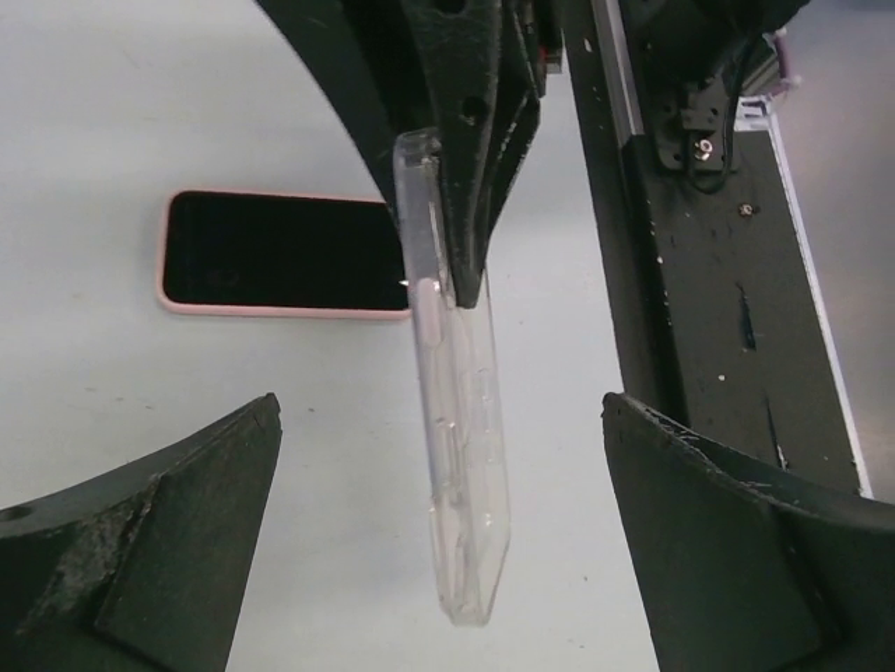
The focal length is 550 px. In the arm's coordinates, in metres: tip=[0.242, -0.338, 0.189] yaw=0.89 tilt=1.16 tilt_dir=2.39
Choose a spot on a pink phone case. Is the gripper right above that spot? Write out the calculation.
Pink phone case: pixel (185, 308)
Where the gripper would land: (441, 409)
Error right in the image ≈ -0.124 m
Error up in the image ≈ 0.078 m
Image right, in the arm's axes = (cos(yaw), sin(yaw)) = (cos(0.89), sin(0.89)) = (0.629, 0.777)
Image up, in the arm's axes = (-sin(yaw), cos(yaw)) = (-0.777, 0.629)
Move = error right × image right + error up × image up = -0.124 × (0.629, 0.777) + 0.078 × (-0.777, 0.629) = (-0.139, -0.047) m
Goal = tip + move = (0.242, -0.338) + (-0.139, -0.047) = (0.103, -0.385) m
Distance to move = √((-0.139)² + (-0.047)²) = 0.147 m
Lined up (within 0.02 m)? 0.147 ≥ 0.02, so no
